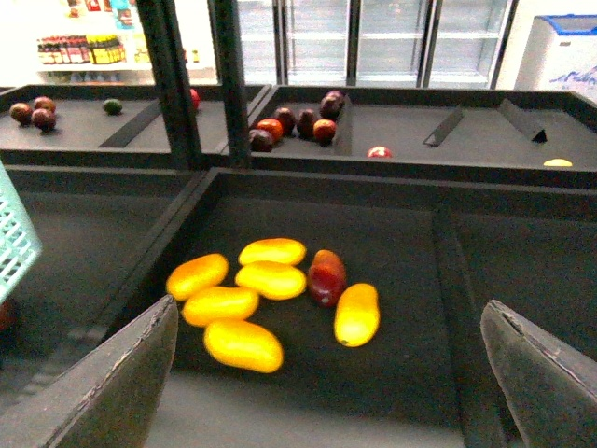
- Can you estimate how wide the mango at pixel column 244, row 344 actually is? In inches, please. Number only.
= 2.6
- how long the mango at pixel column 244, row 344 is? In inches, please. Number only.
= 4.7
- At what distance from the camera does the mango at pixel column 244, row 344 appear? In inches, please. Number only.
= 20.4
